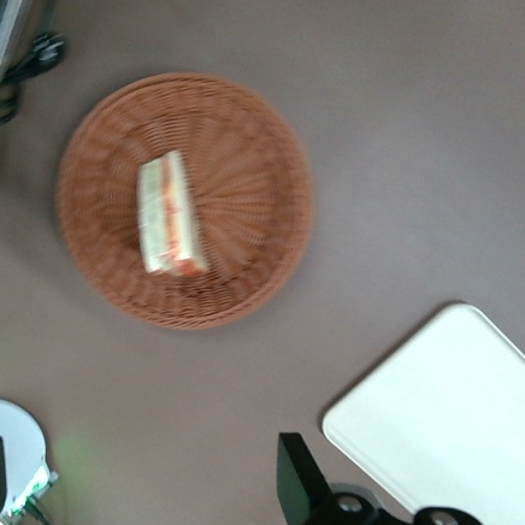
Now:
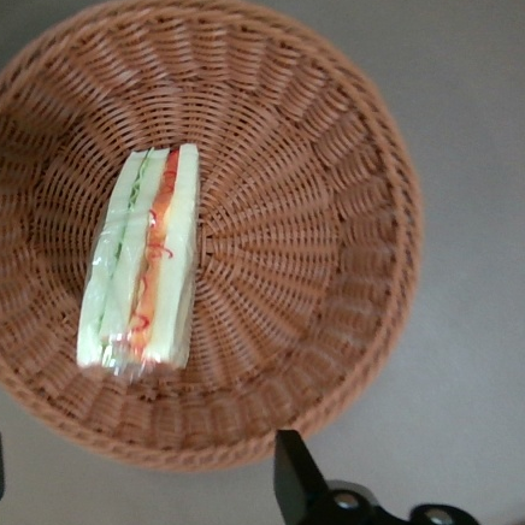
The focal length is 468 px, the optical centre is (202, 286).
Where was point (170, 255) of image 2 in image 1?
[179, 210]
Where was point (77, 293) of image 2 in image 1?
[137, 247]
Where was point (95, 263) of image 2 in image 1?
[141, 226]
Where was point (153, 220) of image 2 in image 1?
[165, 196]
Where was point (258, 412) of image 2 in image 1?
[252, 282]
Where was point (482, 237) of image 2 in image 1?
[354, 148]
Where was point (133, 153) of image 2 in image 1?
[143, 165]
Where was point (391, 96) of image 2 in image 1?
[276, 86]
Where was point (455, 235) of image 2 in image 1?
[338, 151]
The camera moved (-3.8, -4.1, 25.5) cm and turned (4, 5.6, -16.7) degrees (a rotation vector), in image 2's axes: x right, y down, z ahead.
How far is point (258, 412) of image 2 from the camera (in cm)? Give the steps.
In image 1: (252, 282)
Lens distortion: small
With the camera's turn undone = (252, 282) rotated by (-4, -5.6, 16.7) degrees = (201, 322)
Shift in y = 322 - 412 = -90 px
Pixels from centre = 322 - 286 = 36 px
Depth = (focal length * move down - pixels from centre * move ahead) / shift = (468 * (-4.1) - 36 * 25.5) / (-90) = (-1918.8 - 918) / (-90) = -2836.8 / (-90) = 31.5 cm
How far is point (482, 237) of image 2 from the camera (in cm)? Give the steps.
In image 1: (354, 148)
Lens distortion: small
With the camera's turn undone = (354, 148) rotated by (-4, -5.6, 16.7) degrees = (330, 226)
Shift in x = 330 - 482 = -152 px
Pixels from centre = 330 - 202 = 128 px
Depth = (focal length * move right - pixels from centre * move ahead) / shift = (468 * (-3.8) - 128 * 25.5) / (-152) = (-1778.4 - 3264) / (-152) = -5042.4 / (-152) = 33.2 cm
